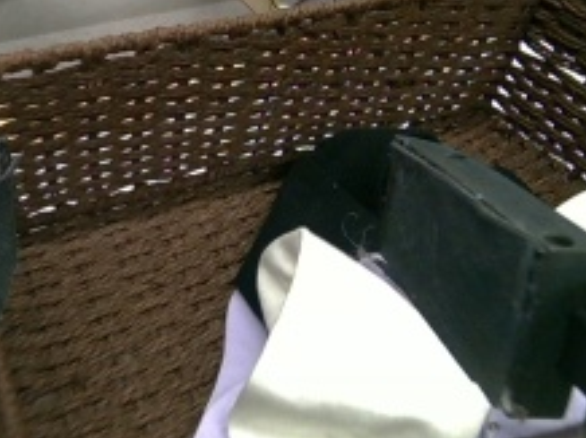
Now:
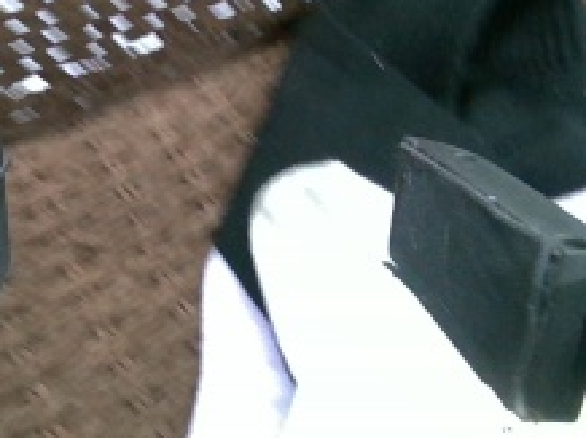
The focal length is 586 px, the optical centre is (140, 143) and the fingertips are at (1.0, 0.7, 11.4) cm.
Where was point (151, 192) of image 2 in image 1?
[195, 255]
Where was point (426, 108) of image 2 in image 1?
[361, 211]
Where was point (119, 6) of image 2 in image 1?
[187, 148]
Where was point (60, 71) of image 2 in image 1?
[145, 184]
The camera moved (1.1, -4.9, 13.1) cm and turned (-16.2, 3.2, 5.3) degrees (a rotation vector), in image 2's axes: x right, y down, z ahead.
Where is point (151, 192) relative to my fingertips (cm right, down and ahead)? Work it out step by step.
Match in image 1: (195, 255)
Lens distortion: small
Without the rotation = (195, 255) rotated by (16.2, -3.2, -5.3) degrees = (164, 84)
Parallax in y = 84 - 192 = -108 px
Pixels from centre = 84 - 143 = -59 px
Depth = (focal length * move down - pixels from centre * move ahead) / parallax = (586 * (-4.9) - (-59) * 13.1) / (-108) = (-2871.4 - (-772.9)) / (-108) = -2098.5 / (-108) = 19.4 cm
Right of the camera = (x - centre x) * depth / focal length = (151 - 140) * 19.4 / 586 = 0.4 cm
Down from the camera = (y - centre y) * depth / focal length = (192 - 143) * 19.4 / 586 = 1.6 cm
Offset = (right, down, depth) - fingertips = (0.4, 1.6, 19.4) - (1.0, 0.7, 11.4) = (-0.6, 0.9, 8.0) cm
Between the fingers? no
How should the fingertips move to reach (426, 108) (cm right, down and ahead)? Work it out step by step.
Match in image 1: (361, 211)
Lens distortion: small
Without the rotation = (361, 211) rotated by (16.2, -3.2, -5.3) degrees = (324, 25)
Parallax in x = 324 - 426 = -102 px
Pixels from centre = 324 - 140 = 184 px
Depth = (focal length * move right - pixels from centre * move ahead) / parallax = (586 * 1.1 - 184 * 13.1) / (-102) = (644.6 - 2410.4) / (-102) = -1765.8 / (-102) = 17.3 cm
Right of the camera = (x - centre x) * depth / focal length = (426 - 140) * 17.3 / 586 = 8.4 cm
Down from the camera = (y - centre y) * depth / focal length = (108 - 143) * 17.3 / 586 = -1.0 cm
Offset = (right, down, depth) - fingertips = (8.4, -1.0, 17.3) - (1.0, 0.7, 11.4) = (7.4, -1.7, 5.9) cm
Between the fingers? no
